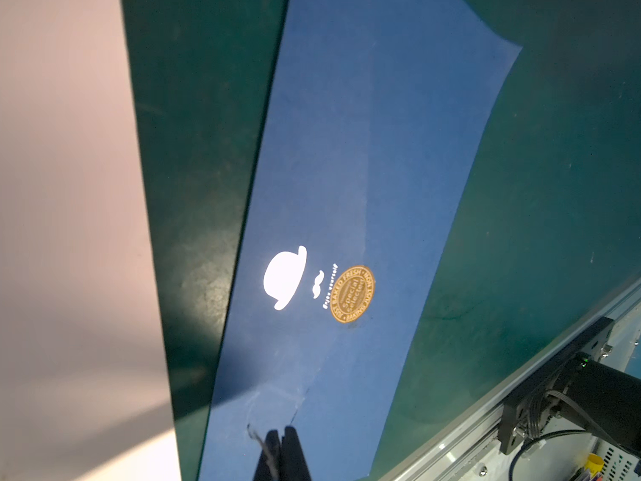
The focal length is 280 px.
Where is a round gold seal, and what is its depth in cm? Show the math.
Position in the image: (352, 290)
Endpoints: (338, 320), (365, 266)
Apparent size = √((365 − 338)² + (320 − 266)²) = 60 px
Physical size ≈ 2.6 cm
Distance from the camera = focal length × physical size / apparent size = 280 × 2.6 / 60 = 12.1 cm
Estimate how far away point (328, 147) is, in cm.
10.1
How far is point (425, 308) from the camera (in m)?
0.158
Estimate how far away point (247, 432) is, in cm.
12.3
